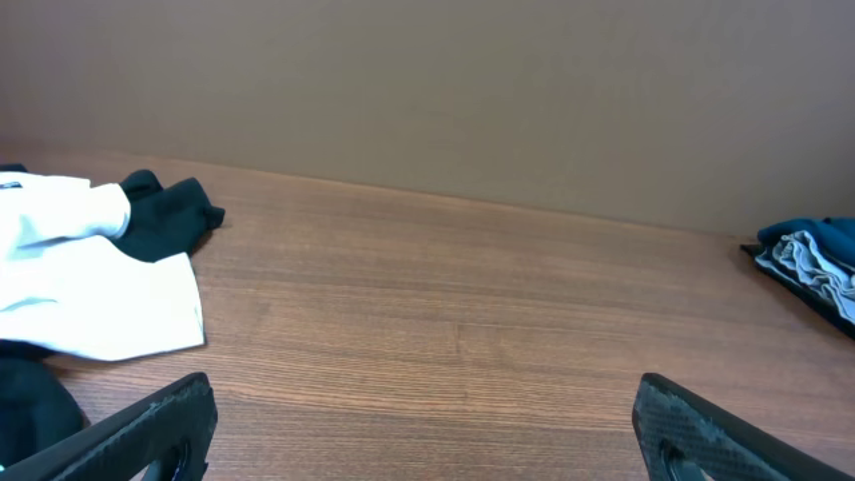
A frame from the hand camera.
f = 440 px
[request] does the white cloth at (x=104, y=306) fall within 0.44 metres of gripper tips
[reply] Yes
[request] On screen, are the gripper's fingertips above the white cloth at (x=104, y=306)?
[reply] No
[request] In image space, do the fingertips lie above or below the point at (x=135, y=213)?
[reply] Below
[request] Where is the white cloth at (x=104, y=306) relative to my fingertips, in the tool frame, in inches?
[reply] Left 9.4 inches, down 4.3 inches, forward 7.5 inches
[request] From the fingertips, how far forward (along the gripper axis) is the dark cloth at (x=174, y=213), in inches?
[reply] About 13.0 inches
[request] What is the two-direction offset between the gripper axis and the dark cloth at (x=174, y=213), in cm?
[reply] Left 25.6 centimetres, down 9.3 centimetres
